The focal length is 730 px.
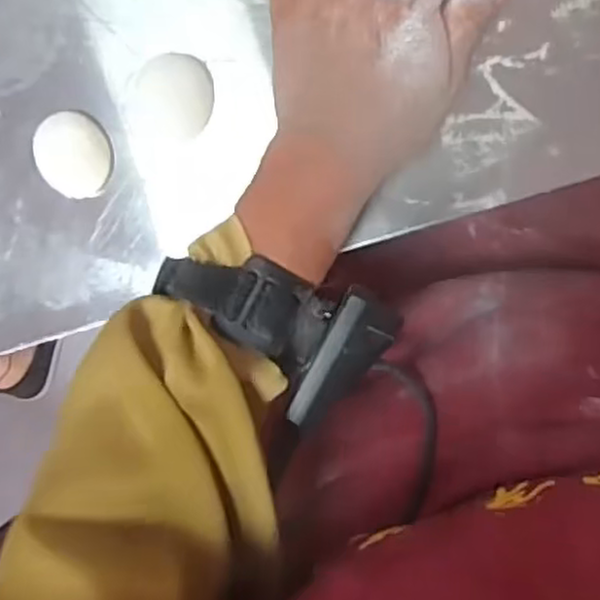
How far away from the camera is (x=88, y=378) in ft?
1.002

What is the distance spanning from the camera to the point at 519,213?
44.3 cm

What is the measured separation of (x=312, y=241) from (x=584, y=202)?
20.7 cm

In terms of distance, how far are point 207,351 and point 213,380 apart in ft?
0.041

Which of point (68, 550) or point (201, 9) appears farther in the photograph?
point (201, 9)

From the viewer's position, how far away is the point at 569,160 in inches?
13.59

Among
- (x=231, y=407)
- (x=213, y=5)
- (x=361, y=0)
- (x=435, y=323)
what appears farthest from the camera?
(x=435, y=323)

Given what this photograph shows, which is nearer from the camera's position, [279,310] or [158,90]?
[279,310]

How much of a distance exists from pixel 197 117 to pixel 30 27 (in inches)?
3.97

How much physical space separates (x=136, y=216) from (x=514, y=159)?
0.638ft

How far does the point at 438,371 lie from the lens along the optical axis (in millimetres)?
366

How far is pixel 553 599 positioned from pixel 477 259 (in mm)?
284

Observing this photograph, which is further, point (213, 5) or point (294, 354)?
point (213, 5)

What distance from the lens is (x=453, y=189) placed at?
13.99 inches

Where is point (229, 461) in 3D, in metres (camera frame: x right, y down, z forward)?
(-0.029, 0.066, 0.300)

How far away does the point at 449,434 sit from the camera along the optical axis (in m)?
0.337

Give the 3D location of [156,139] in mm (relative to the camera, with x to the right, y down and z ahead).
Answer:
(-73, -82, 372)

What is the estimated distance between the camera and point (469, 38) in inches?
12.75

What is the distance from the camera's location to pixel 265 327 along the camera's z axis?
30.2 cm

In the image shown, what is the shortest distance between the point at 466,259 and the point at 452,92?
159 mm

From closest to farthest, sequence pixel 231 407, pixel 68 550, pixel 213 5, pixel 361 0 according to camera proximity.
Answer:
pixel 68 550
pixel 231 407
pixel 361 0
pixel 213 5

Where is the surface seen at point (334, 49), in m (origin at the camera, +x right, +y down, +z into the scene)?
(0.015, -0.110, 0.316)

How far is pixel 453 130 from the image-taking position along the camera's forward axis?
13.83 inches
